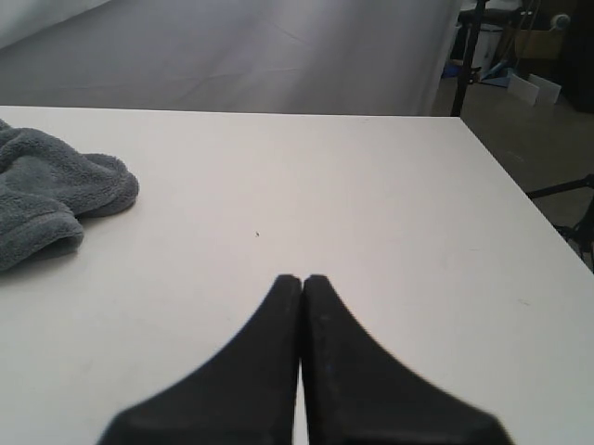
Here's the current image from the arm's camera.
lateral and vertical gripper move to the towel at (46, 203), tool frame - left 0.195 meters, down 0.053 meters
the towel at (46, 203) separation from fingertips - 0.316 meters
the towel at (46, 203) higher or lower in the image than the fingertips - higher
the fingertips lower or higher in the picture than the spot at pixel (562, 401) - higher
